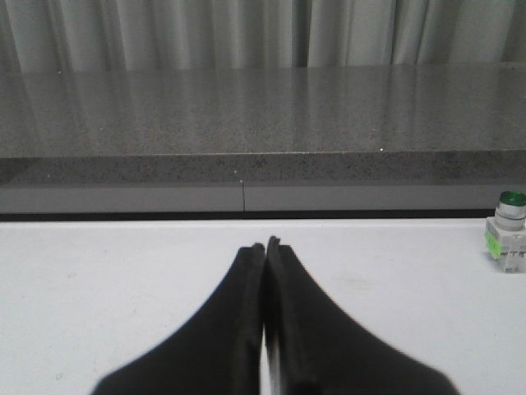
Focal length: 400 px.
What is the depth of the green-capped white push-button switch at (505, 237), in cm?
42.5
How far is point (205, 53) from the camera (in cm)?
110.0
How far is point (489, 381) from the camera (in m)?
0.310
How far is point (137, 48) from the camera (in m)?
1.088
